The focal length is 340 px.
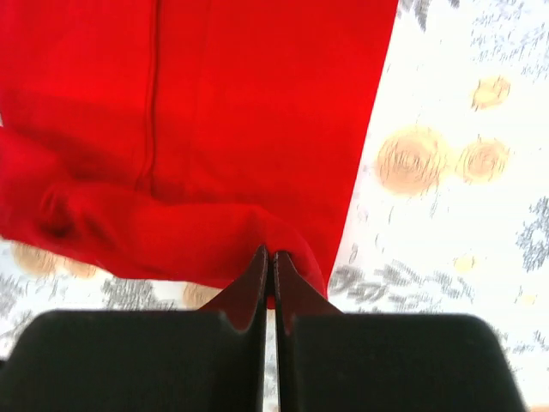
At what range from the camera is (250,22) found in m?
0.193

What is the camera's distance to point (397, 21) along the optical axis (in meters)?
0.187

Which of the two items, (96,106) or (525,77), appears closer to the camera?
(525,77)

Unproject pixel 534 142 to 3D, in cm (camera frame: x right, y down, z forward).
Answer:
(15.1, -3.9, 19.3)

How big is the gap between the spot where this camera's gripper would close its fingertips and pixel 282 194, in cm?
7.1

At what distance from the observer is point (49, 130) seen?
0.227 m

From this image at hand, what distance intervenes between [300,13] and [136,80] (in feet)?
0.355

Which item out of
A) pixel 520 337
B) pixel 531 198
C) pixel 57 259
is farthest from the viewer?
pixel 57 259

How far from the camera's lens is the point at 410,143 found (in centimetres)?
20.3

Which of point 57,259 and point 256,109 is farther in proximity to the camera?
point 57,259

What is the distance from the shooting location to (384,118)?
0.661ft

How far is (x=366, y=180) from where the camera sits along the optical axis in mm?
213

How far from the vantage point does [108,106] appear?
0.713ft

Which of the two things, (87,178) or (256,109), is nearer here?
(256,109)

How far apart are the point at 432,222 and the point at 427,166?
3.6 cm

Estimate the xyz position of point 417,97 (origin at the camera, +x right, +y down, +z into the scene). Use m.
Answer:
(0.083, -0.066, 0.196)

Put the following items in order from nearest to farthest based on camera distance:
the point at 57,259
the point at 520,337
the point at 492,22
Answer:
the point at 492,22
the point at 520,337
the point at 57,259

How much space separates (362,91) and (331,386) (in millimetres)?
192

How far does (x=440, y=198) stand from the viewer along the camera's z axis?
0.209m

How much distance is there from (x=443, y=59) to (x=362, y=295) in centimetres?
15.5

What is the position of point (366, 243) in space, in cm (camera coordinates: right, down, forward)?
(6.1, 2.2, 22.4)

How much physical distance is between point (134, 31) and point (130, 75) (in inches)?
1.03

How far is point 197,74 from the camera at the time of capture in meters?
0.206

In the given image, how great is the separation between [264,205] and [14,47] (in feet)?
0.631

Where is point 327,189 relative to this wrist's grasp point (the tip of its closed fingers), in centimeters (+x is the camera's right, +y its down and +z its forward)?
(3.4, -3.2, 6.2)

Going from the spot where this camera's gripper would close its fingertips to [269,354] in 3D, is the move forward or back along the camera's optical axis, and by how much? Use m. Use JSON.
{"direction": "back", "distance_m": 0.101}

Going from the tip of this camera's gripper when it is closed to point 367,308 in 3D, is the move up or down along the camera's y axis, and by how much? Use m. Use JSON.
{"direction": "down", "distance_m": 0.050}
